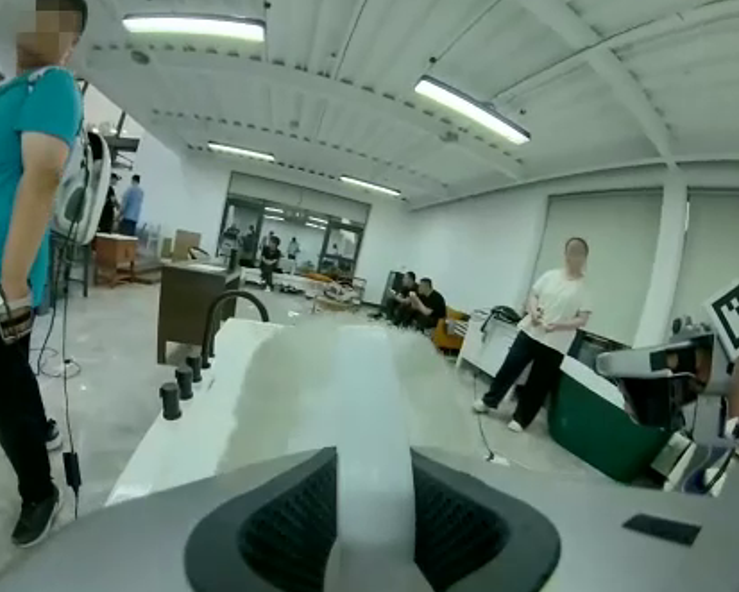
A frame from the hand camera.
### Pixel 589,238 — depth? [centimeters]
256.6 centimeters

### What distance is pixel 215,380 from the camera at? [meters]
0.821 meters

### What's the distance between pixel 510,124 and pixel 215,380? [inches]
107.8 inches

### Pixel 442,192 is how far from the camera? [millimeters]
4819 millimeters

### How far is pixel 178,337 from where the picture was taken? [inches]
63.9 inches

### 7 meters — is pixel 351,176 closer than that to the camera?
Yes

